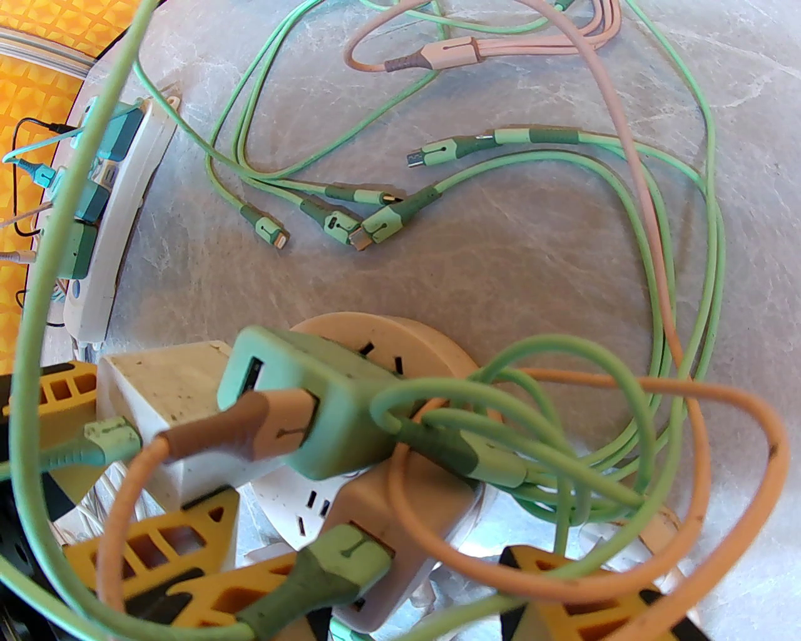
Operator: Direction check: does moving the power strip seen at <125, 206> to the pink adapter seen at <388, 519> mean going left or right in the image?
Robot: Right
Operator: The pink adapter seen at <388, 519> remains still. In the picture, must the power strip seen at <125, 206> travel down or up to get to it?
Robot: Down
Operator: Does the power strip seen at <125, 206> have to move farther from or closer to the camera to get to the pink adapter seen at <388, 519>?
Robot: Closer
